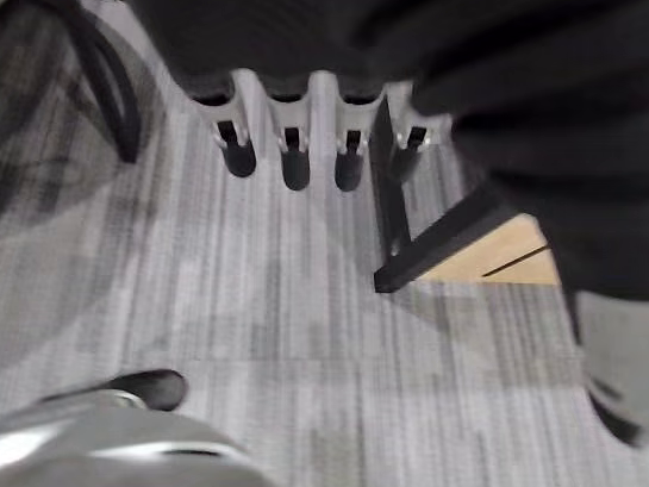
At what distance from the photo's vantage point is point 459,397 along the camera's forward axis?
57.9 cm

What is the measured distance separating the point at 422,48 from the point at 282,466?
0.549 m

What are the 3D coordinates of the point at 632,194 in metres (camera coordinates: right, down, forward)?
(0.056, -0.009, 0.065)

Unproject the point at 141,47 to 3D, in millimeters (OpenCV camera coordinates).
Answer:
(-332, -354, 689)

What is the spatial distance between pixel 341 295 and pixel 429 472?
0.303 m

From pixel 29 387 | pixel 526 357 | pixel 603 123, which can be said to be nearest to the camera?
pixel 603 123

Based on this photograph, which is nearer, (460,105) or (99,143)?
(460,105)

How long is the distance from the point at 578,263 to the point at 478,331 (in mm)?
605

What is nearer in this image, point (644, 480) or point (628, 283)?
point (628, 283)

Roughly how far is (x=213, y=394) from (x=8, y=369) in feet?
0.830

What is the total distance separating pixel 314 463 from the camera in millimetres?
496

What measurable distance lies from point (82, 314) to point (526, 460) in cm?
72.0

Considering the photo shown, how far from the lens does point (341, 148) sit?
17.3cm

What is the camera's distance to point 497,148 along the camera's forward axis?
3.05 inches

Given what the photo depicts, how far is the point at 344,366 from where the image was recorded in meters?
0.556

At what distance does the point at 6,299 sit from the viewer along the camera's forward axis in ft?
1.603

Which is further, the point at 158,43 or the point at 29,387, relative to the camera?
the point at 29,387

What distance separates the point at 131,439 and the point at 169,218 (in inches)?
18.12

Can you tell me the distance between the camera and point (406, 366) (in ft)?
1.898

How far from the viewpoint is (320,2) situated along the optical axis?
0.061 metres

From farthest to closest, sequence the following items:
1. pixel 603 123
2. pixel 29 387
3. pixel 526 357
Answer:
pixel 526 357, pixel 29 387, pixel 603 123

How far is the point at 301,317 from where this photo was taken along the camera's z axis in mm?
569

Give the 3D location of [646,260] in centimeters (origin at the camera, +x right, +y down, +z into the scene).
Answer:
(6.5, 0.3, 7.1)
